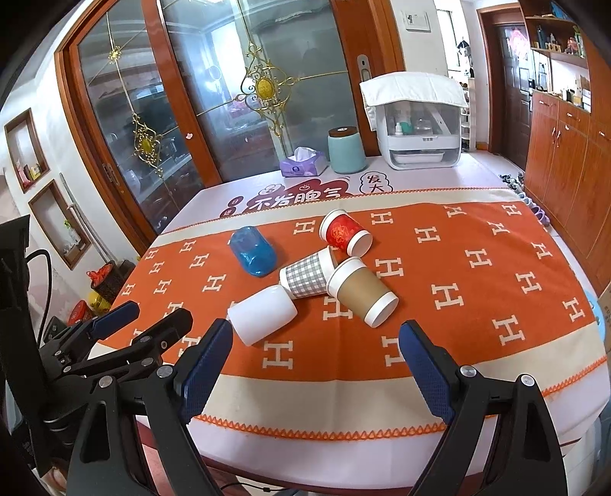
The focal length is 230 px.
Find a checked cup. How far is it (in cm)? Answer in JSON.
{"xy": [307, 272], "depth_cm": 34.7}
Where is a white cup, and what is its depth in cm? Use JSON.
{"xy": [262, 314], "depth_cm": 32.4}
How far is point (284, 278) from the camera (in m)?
0.358
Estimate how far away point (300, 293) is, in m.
0.358
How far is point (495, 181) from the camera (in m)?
0.523
